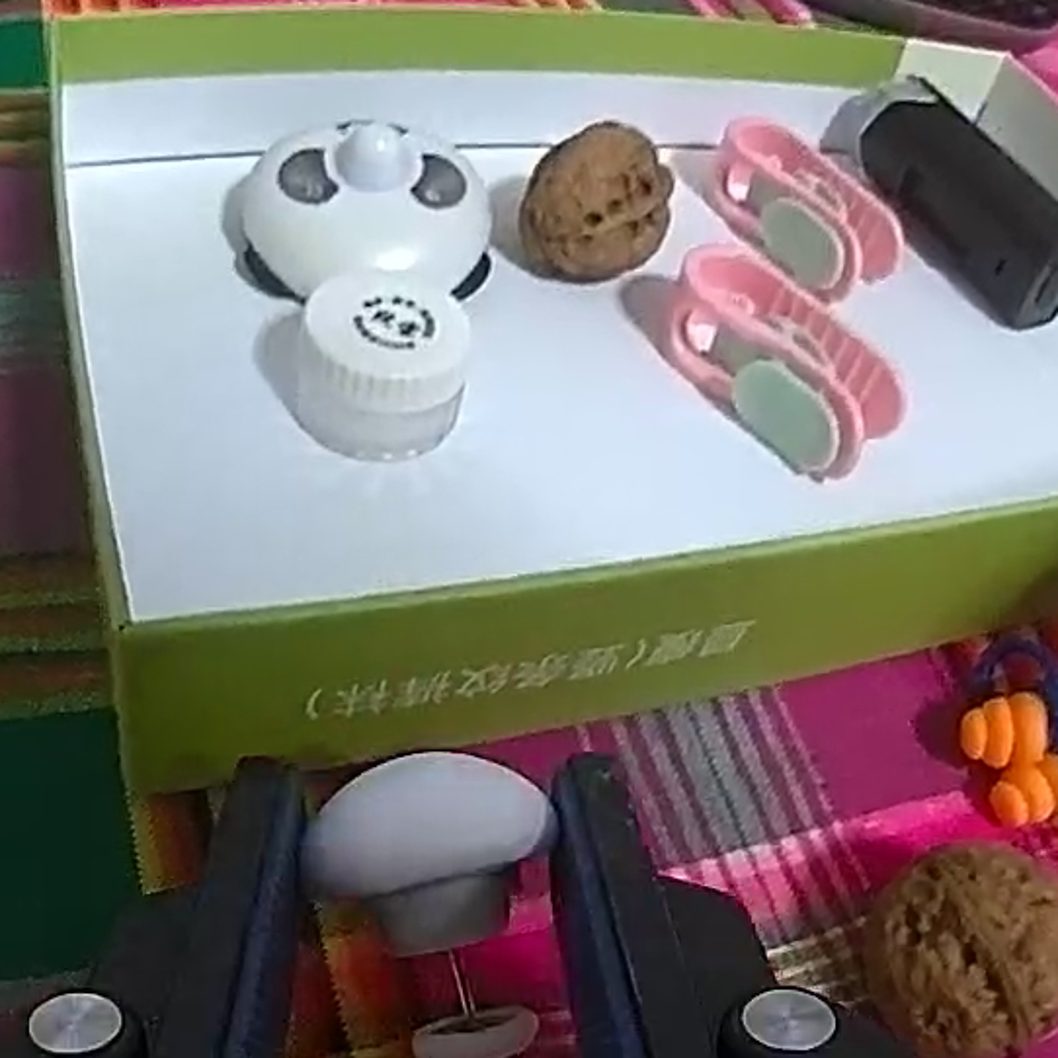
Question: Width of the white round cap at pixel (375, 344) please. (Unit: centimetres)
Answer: 2.6 centimetres

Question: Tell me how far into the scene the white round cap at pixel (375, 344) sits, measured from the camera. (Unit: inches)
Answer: 7.1 inches

